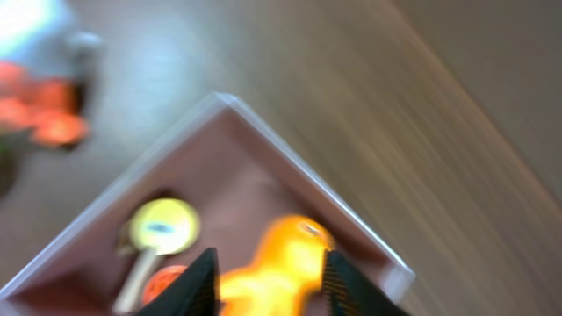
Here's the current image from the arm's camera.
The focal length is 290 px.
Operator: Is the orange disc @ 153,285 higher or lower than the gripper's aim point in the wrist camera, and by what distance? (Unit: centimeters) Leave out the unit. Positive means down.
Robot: +13.0
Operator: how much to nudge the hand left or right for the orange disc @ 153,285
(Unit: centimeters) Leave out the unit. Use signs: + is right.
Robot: -10.8
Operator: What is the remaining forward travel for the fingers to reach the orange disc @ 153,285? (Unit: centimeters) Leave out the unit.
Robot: 10.2
